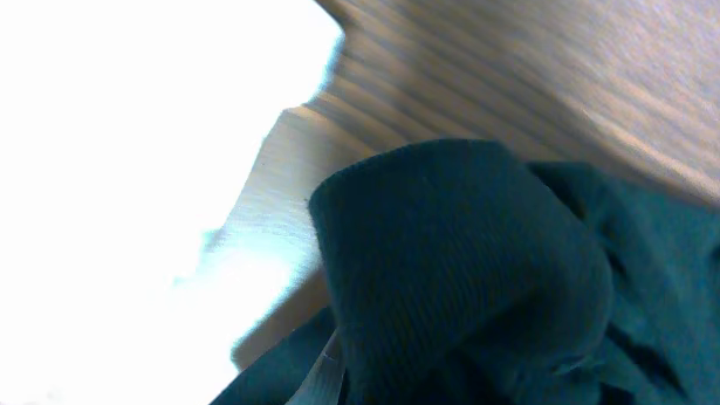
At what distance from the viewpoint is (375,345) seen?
0.281 feet

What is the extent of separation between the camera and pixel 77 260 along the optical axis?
171 millimetres

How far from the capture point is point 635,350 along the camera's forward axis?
19.8 cm

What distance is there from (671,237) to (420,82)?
0.150m

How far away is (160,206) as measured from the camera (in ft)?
0.552

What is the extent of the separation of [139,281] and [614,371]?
24.0 cm

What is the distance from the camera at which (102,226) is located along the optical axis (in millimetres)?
170

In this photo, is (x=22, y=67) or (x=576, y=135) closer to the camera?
(x=22, y=67)

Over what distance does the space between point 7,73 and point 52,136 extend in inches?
1.04

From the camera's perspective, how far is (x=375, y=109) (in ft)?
0.597

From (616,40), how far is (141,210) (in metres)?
0.241

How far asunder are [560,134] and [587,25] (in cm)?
5.6

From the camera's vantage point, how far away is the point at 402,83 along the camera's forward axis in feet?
0.598

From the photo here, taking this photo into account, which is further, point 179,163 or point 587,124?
point 587,124

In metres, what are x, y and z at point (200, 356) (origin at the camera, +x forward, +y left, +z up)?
(0.181, 0.076, -0.073)

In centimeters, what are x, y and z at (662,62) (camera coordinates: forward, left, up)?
(18.7, -15.3, 7.1)

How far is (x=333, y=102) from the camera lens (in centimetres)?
18.1

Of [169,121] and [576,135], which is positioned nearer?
[169,121]

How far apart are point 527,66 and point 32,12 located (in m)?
0.213

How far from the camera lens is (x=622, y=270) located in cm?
19.2

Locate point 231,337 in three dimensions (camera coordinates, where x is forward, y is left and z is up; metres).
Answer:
(0.182, 0.061, -0.064)
